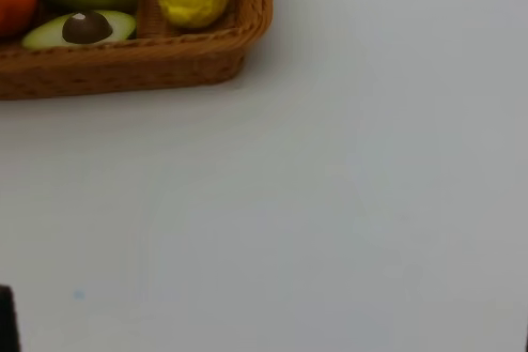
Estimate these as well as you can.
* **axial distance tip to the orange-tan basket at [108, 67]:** 16.0 in
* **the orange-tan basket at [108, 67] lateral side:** left
